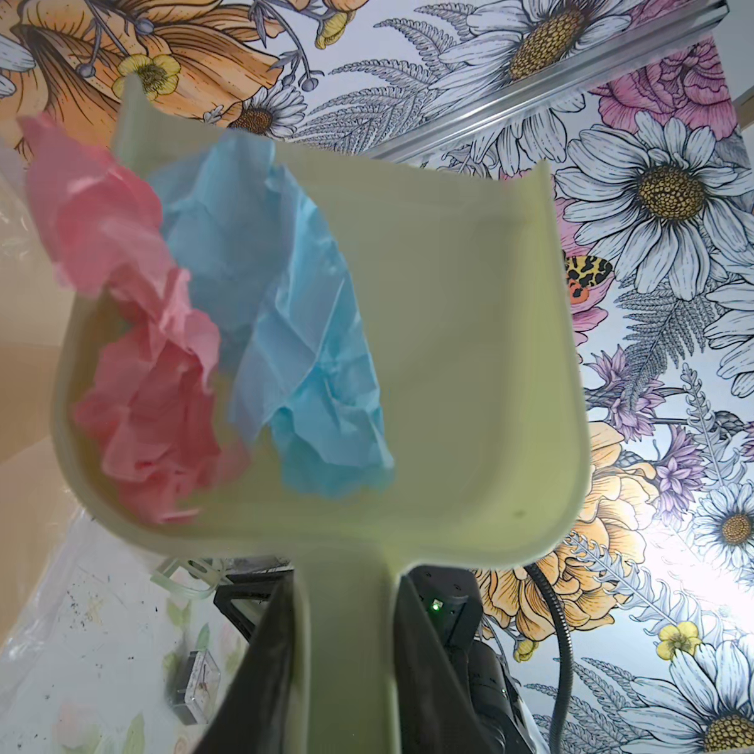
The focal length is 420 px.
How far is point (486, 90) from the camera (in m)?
0.64
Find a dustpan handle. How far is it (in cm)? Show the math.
Pixel: (344, 679)
Opposite edges: (296, 650), (393, 650)
Apparent size = 393 - 296 = 97 px
True size ≈ 1.7 cm
Depth = focal length · true size / apparent size = 420 · 1.7 / 97 = 7.4 cm
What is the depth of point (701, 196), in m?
0.65
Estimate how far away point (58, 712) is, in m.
0.39
